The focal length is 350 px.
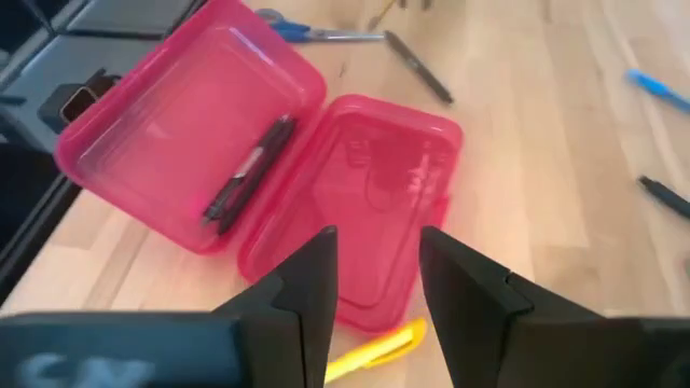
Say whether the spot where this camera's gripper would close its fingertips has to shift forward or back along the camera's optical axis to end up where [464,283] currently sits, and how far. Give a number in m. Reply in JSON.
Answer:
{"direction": "back", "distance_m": 0.036}

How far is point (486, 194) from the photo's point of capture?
0.310 metres

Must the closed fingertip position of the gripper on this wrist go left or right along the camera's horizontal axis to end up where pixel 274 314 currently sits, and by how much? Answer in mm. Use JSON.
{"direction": "left", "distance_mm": 22}

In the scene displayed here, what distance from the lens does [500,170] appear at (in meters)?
0.323

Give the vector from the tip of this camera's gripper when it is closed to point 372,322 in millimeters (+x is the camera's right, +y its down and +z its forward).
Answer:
(10, 74, 143)

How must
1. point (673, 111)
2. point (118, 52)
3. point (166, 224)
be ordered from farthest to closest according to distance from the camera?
point (118, 52) > point (673, 111) > point (166, 224)

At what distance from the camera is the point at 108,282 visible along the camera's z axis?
28.2cm

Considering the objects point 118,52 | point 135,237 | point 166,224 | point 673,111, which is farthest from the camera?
point 118,52

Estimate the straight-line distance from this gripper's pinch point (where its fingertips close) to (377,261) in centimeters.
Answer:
17.4

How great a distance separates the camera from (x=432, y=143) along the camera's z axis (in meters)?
0.343

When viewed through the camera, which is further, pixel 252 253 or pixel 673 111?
pixel 673 111

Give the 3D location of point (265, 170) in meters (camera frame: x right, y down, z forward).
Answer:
(-0.074, -0.023, 0.328)

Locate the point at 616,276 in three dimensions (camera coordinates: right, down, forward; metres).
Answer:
(0.208, 0.062, 0.264)

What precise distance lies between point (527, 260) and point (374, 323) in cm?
13.2

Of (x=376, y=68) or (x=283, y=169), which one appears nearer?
(x=283, y=169)

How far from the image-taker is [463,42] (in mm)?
431

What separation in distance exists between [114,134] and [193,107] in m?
0.069

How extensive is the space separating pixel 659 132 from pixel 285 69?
1.235 ft

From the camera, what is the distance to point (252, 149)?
339 millimetres

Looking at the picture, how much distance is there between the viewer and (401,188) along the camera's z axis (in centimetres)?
31.7

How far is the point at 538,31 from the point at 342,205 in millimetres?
351

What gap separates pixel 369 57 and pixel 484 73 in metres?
0.136

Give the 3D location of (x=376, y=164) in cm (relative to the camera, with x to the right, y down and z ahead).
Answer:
(3.1, -2.9, 33.3)

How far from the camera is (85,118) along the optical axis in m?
0.245

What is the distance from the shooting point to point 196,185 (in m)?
0.299

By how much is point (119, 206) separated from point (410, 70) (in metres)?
0.325

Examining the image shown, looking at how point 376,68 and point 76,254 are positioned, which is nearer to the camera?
point 76,254
